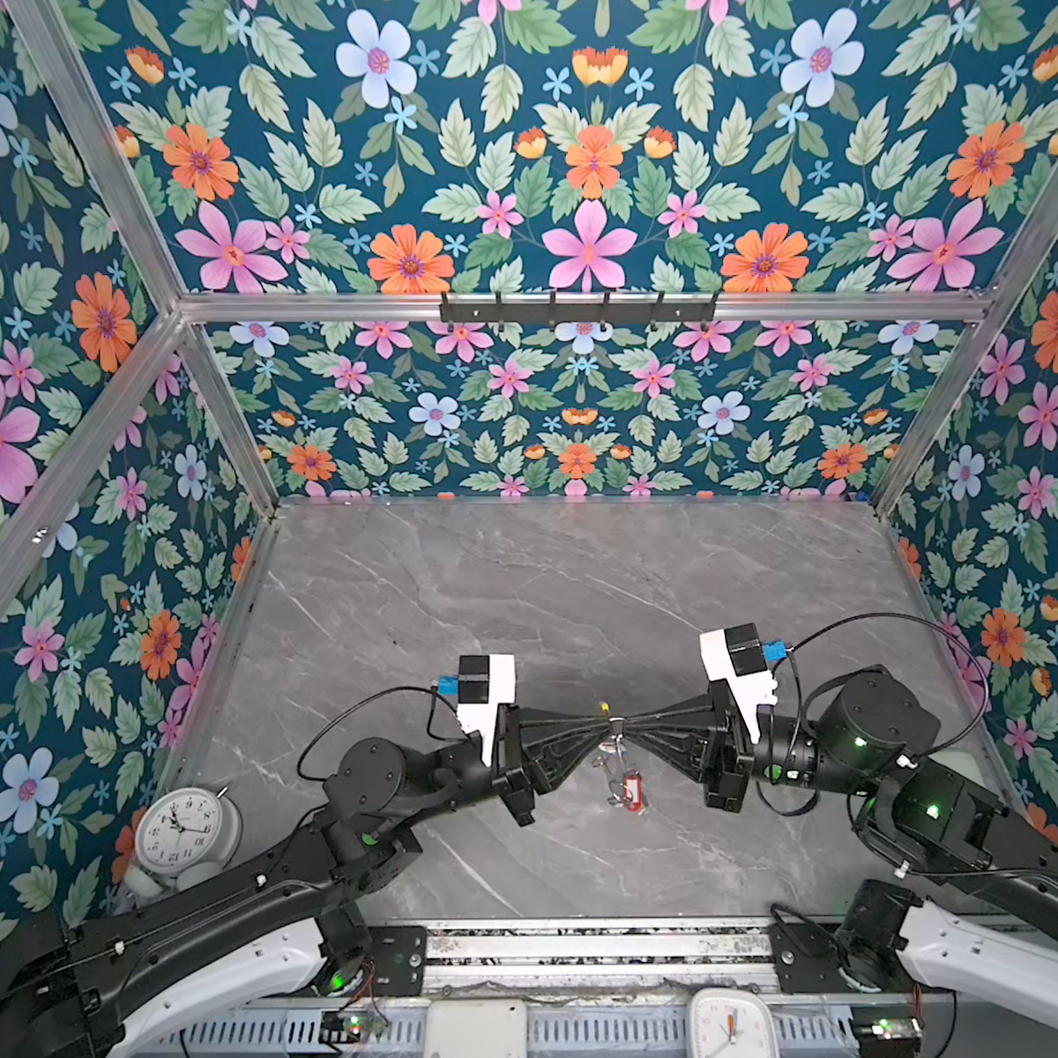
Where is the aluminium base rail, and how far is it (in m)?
(474, 960), 0.769 m
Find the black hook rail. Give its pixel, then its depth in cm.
(607, 311), 93.3 cm
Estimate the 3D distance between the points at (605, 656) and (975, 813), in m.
0.578
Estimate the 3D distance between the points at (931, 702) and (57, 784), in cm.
117.8
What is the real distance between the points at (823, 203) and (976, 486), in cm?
49.9
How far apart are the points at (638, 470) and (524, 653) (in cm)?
42.9
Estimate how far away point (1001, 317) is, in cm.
94.9
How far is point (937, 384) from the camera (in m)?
1.065
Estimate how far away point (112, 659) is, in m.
0.853
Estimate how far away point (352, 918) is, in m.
0.670
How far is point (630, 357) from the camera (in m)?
1.043
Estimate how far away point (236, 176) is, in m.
0.820
